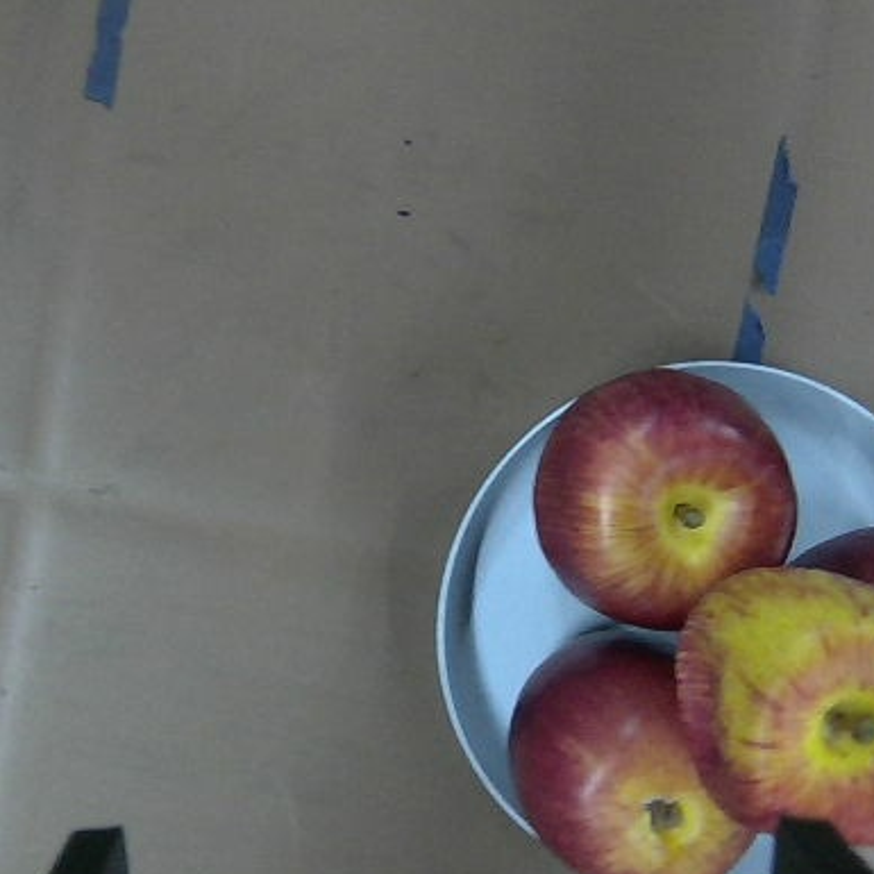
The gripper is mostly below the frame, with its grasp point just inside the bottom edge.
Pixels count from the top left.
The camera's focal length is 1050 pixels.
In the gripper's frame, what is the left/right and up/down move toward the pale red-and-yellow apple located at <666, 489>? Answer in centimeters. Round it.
7 cm to the right, 4 cm up
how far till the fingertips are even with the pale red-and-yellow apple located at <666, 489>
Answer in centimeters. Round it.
approximately 14 cm
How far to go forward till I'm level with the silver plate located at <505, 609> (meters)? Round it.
approximately 0.19 m
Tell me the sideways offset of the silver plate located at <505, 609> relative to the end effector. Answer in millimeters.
33 mm to the right
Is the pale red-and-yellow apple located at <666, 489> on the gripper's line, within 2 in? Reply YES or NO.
NO
